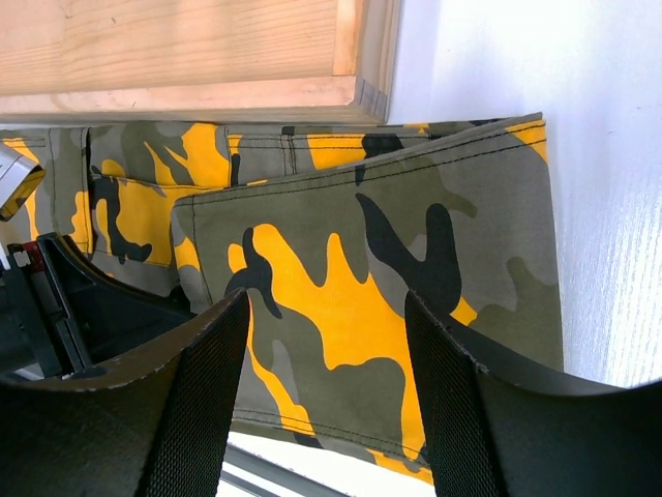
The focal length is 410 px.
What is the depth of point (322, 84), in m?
0.222
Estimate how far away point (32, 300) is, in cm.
23.3
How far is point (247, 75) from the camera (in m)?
0.303
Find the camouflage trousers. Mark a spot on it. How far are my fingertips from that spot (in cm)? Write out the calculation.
Where the fingertips would meet: pixel (324, 297), depth ≈ 14.9 cm
Camouflage trousers: pixel (325, 220), depth ≈ 27.4 cm
Ahead = object depth − fingertip depth = 27.4 − 14.9 = 12.5 cm
Right of the fingertips ≈ -0.2 cm
Down from the fingertips ≈ -3.7 cm
Distance = √(ahead² + right² + down²) = √(12.5² + (-0.2)² + (-3.7)²) = 13.0 cm
